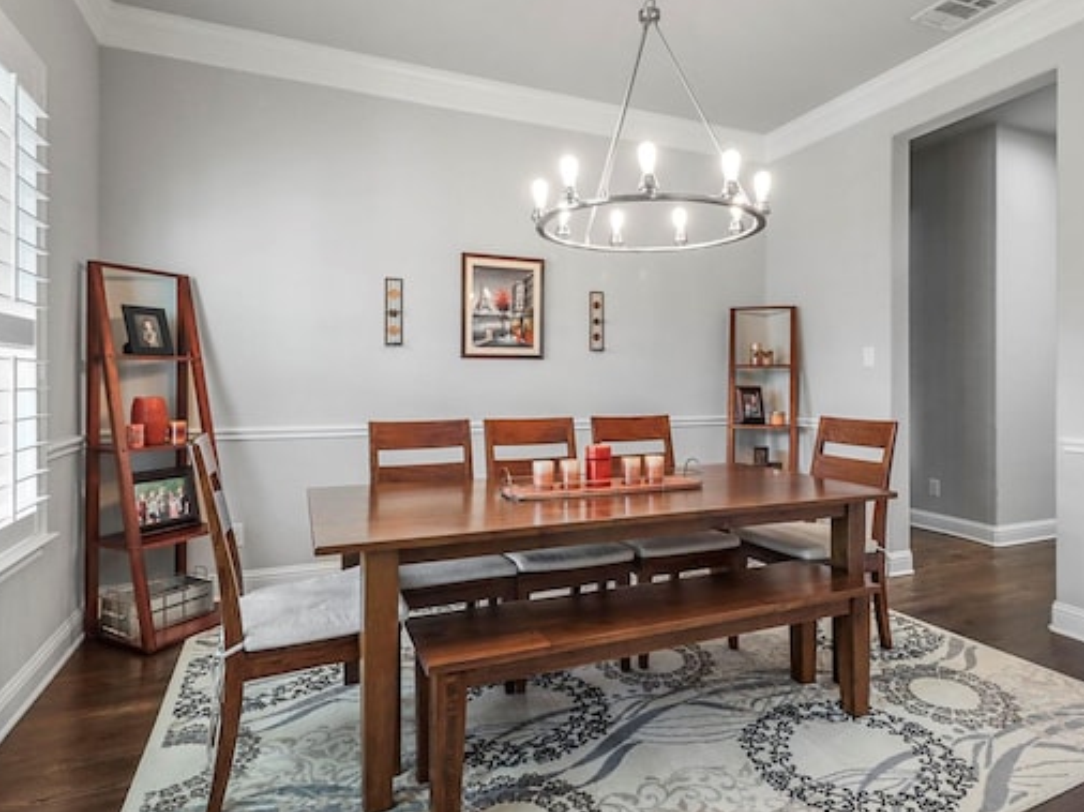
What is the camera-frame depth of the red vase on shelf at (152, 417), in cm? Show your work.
Opposite edges: (150, 395), (150, 445)
Real span parallel to the image plane ~ 22.6 cm
Span in pixels = 445 - 395 = 50 px
Focal length ~ 700 px
Distance from the camera = focal length * real span / span in pixels = 700 * 22.6 / 50 = 316.4 cm
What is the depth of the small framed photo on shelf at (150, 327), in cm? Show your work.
Opposite edges: (122, 347), (173, 347)
Real span parallel to the image plane ~ 23.5 cm
Span in pixels = 173 - 122 = 51 px
Distance from the camera = focal length * real span / span in pixels = 700 * 23.5 / 51 = 322.5 cm
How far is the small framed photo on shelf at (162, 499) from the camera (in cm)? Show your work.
Opposite edges: (135, 502), (195, 493)
Real span parallel to the image plane ~ 27.6 cm
Span in pixels = sqrt((195 - 135)**2 + (502 - 493)**2) = 61 px
Distance from the camera = focal length * real span / span in pixels = 700 * 27.6 / 61 = 316.7 cm
